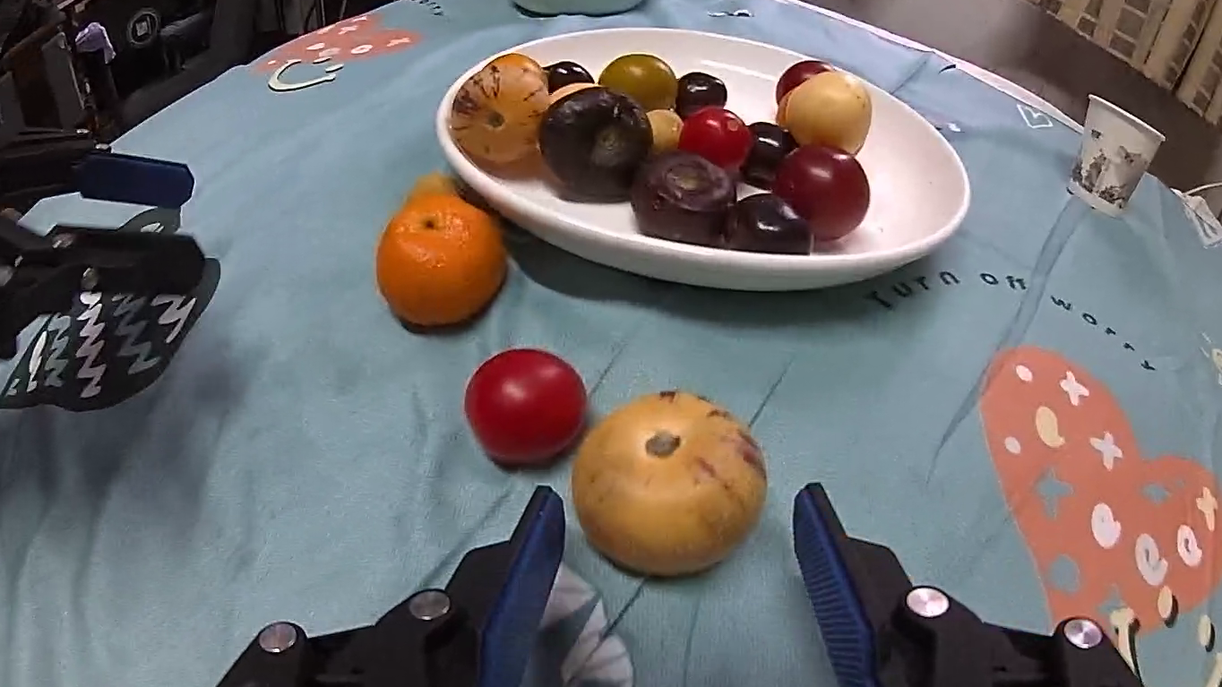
Looking at the red plum seen at (525, 406), how wide is it, in cm?
=> 3.2 cm.
What's the camera's distance to the red plum seen at (525, 406), in cm?
=> 13.2 cm.
From where this photo was taken, how far away is the tan melon seen at (668, 484), in cm?
=> 11.5 cm.
